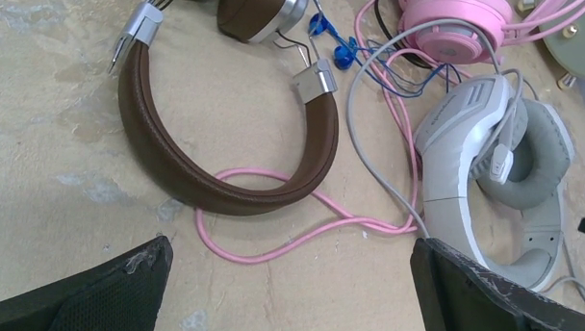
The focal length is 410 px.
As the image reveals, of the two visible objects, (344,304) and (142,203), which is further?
(344,304)

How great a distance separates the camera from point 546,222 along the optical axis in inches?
16.27

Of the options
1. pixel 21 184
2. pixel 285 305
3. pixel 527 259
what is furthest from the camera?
pixel 527 259

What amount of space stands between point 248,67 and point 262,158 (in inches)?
2.95

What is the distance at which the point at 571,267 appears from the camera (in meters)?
0.50

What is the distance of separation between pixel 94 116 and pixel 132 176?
41 mm

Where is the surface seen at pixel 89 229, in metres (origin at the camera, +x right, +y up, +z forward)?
(-0.108, -0.035, 0.228)

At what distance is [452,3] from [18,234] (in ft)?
1.25

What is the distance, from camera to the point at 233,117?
0.993ft

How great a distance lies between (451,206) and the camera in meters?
0.33

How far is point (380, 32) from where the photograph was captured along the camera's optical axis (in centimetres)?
44.5

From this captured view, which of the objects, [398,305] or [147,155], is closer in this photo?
[147,155]

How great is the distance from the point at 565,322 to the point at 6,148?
250mm

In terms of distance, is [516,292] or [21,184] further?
[21,184]

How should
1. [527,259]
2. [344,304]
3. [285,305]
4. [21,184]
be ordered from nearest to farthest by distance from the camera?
[21,184]
[285,305]
[344,304]
[527,259]

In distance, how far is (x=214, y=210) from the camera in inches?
10.25

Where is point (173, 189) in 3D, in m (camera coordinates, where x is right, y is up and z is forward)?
(-0.069, -0.014, 0.247)

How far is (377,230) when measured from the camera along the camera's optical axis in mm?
338

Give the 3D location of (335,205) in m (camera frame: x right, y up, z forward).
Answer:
(0.034, -0.031, 0.321)

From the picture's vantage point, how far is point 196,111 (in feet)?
0.95

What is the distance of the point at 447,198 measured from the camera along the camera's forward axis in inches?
13.17

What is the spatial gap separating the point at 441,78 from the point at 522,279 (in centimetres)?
24.2

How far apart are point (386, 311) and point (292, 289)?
0.09m
